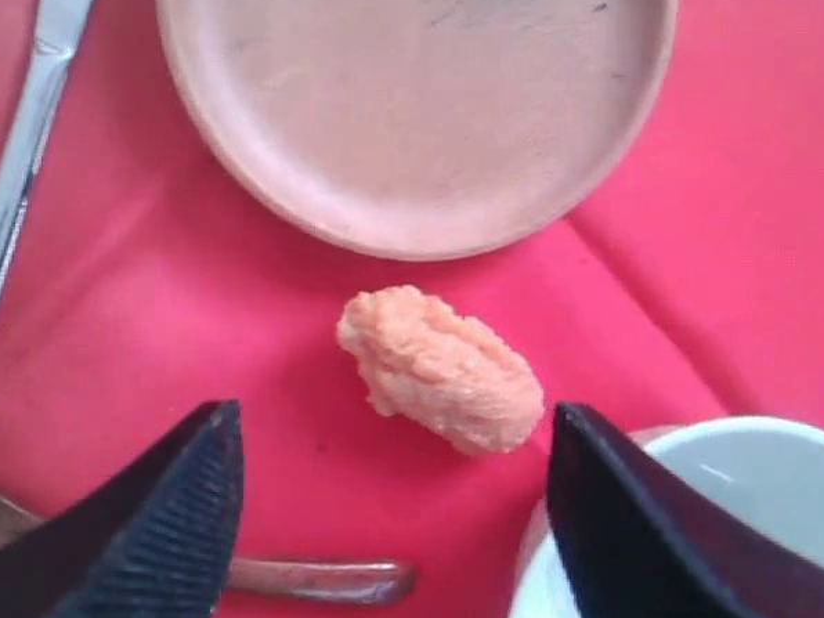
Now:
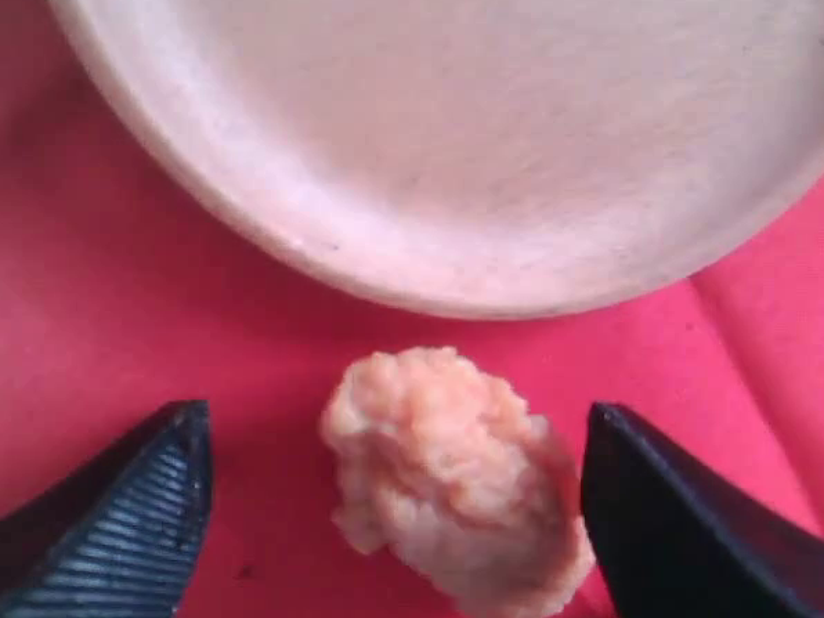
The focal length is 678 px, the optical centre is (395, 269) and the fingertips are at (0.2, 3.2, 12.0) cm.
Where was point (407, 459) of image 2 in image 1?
[382, 348]
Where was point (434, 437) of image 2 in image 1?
[391, 332]
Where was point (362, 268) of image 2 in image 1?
[362, 237]
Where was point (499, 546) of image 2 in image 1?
[449, 393]
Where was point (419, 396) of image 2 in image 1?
[380, 310]
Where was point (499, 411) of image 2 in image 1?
[436, 314]
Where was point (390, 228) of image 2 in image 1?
[377, 213]
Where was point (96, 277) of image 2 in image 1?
[215, 266]
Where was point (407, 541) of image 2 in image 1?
[398, 398]
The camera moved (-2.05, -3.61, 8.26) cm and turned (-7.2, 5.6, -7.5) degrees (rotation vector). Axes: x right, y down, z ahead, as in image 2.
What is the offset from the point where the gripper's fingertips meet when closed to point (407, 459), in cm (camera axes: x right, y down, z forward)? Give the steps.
Same point in image 1: (382, 348)
Lens distortion: small
Corrected for the turn = (382, 348) rotated by (7.2, -5.6, 7.5) degrees = (311, 256)
Parallax in y = 256 - 459 = -203 px
Pixels from centre = 256 - 269 = -13 px
Depth = (focal length × move down - pixels from centre × move ahead) / parallax = (678 × (-3.61) - (-13) × 8.26) / (-203) = (-2447.58 - (-107.38)) / (-203) = -2340.2 / (-203) = 11.5 cm
Right of the camera = (x - centre x) × depth / focal length = (407 - 395) × 11.5 / 678 = 0.2 cm
Down from the camera = (y - centre y) × depth / focal length = (459 - 269) × 11.5 / 678 = 3.2 cm
From the fingertips = (right, down, depth) - fingertips = (0.2, 3.2, 11.5) - (0.2, 3.2, 12.0) = (0.0, 0.0, -0.5) cm
If I closed now, would that point be between the fingertips? yes
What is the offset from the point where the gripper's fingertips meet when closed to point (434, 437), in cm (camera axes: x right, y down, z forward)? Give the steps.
Same point in image 1: (391, 332)
Lens distortion: small
Corrected for the turn = (391, 332) rotated by (7.2, -5.6, 7.5) degrees = (322, 241)
Parallax in y = 241 - 437 = -196 px
Pixels from centre = 241 - 269 = -28 px
Depth = (focal length × move down - pixels from centre × move ahead) / parallax = (678 × (-3.61) - (-28) × 8.26) / (-196) = (-2447.58 - (-231.28)) / (-196) = -2216.3 / (-196) = 11.3 cm
Right of the camera = (x - centre x) × depth / focal length = (434 - 395) × 11.3 / 678 = 0.7 cm
Down from the camera = (y - centre y) × depth / focal length = (437 - 269) × 11.3 / 678 = 2.8 cm
From the fingertips = (right, down, depth) - fingertips = (0.7, 2.8, 11.3) - (0.2, 3.2, 12.0) = (0.5, -0.4, -0.7) cm
If I closed now, would that point be between the fingertips? yes
